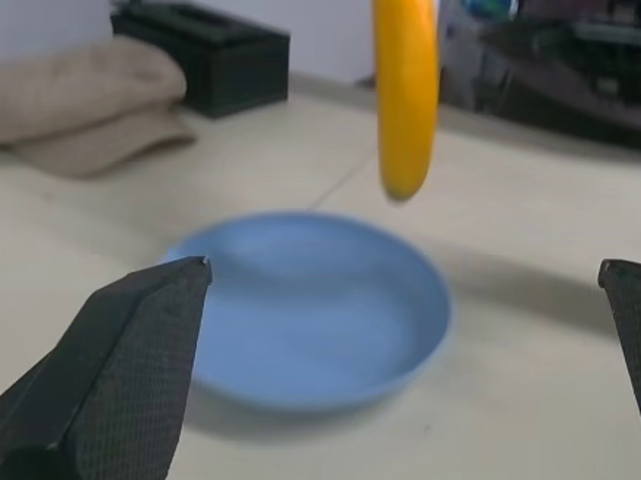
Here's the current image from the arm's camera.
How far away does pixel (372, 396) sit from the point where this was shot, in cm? 29.5 cm
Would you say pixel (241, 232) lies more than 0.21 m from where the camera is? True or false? true
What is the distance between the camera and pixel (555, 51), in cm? 31.3 cm
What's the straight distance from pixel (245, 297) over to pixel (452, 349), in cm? 13.6 cm
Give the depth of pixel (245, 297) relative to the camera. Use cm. 37.9 cm
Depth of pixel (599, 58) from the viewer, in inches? 12.4 in
